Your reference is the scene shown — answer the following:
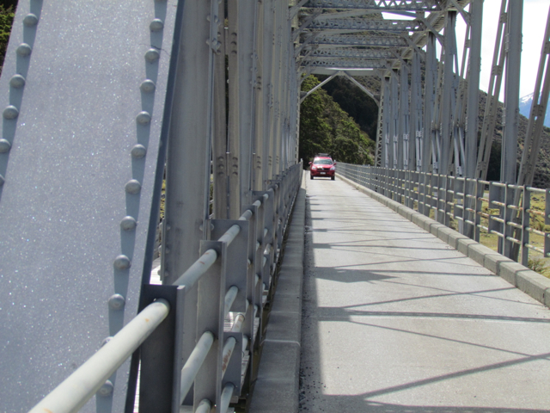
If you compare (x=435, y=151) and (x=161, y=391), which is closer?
(x=161, y=391)

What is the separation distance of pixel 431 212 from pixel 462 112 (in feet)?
11.1

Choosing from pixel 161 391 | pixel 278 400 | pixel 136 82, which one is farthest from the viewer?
pixel 278 400

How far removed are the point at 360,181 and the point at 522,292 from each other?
2901 cm

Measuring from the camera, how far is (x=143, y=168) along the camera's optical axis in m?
2.01

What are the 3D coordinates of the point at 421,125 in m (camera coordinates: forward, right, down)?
(30.47, 7.20, -3.99)

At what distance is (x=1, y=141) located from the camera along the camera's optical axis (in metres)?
2.04

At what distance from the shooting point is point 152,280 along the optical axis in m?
6.72

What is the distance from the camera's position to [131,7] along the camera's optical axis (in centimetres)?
218

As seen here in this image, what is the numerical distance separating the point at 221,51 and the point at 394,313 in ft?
11.9

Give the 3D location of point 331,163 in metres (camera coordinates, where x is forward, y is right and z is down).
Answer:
(48.69, 4.42, -3.34)

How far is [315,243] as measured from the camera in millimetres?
12453

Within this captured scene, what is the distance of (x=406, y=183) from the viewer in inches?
803

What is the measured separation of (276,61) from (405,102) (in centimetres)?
2362

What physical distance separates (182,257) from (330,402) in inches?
67.5

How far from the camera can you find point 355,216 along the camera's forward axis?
18.5m

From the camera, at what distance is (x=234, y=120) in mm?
5430

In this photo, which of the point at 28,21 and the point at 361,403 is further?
the point at 361,403

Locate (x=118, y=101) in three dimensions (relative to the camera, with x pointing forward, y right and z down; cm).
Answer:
(210, -53, -35)

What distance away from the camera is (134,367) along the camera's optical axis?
5.81ft

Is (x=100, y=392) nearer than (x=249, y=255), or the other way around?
(x=100, y=392)

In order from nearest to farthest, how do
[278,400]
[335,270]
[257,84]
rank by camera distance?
[278,400] → [257,84] → [335,270]

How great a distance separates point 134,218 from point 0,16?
21286 millimetres
